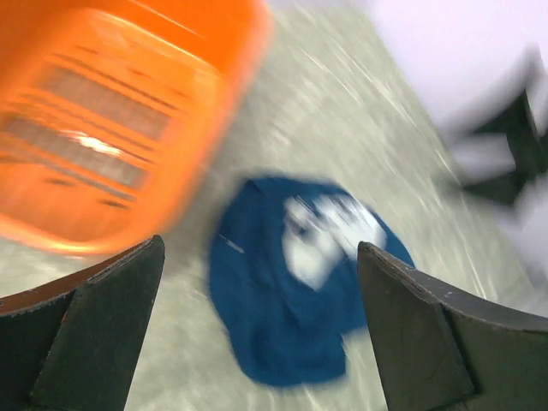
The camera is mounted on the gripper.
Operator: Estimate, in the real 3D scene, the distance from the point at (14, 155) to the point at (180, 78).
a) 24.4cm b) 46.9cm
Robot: a
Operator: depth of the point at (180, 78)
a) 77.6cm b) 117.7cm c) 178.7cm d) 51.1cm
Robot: d
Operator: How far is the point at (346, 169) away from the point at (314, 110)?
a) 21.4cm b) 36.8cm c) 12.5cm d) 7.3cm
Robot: c
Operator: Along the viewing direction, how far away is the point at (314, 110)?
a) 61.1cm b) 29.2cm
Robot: a
